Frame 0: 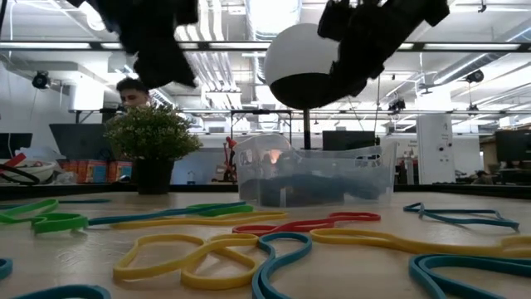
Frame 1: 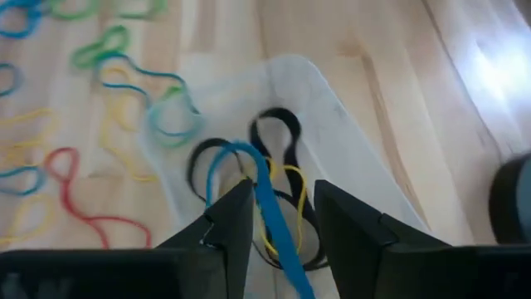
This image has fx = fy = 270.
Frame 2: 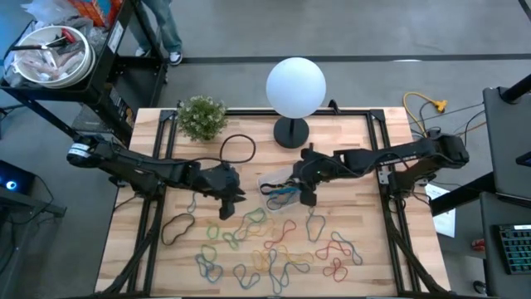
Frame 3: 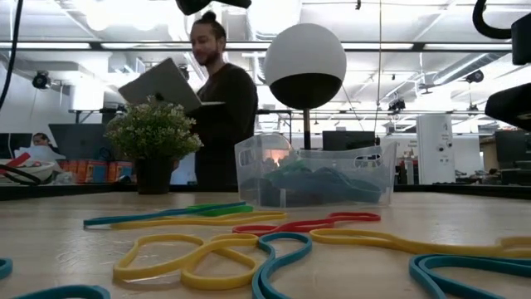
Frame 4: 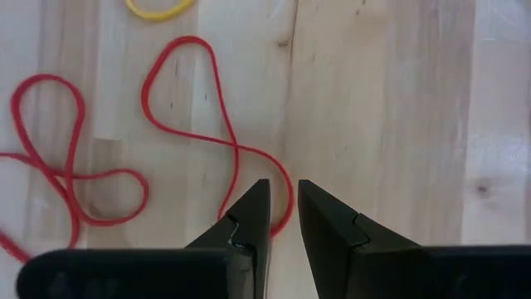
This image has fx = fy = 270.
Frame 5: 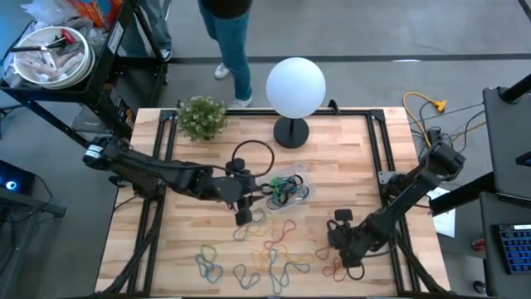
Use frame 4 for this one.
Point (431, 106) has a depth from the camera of 5 inches.
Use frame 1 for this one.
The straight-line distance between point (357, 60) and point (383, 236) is 11 inches.
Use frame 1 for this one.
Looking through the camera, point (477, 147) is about 10 inches away.
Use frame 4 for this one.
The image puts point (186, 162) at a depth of 5 inches.
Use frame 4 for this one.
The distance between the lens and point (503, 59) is 5 inches.
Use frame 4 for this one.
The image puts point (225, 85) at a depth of 5 inches.
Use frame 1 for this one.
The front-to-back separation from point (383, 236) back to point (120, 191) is 7 inches.
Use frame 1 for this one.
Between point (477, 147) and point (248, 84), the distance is 9 inches.
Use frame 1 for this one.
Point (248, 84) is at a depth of 11 inches.
